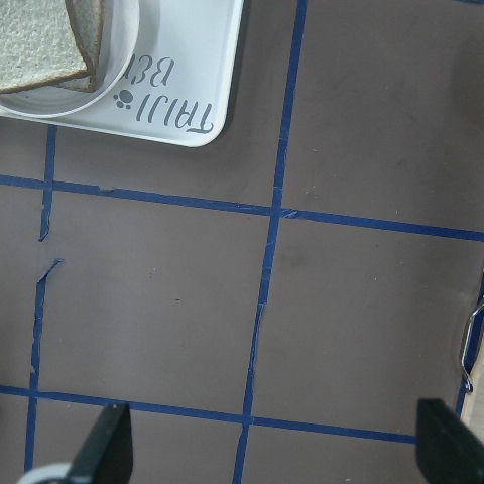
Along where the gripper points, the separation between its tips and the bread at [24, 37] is 12.3 in.
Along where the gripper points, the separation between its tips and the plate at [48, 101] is 13.9 in.
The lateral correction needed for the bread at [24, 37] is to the left.
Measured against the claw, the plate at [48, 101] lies left.
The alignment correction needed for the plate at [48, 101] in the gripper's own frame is 8.2 in left and 6.6 in up.
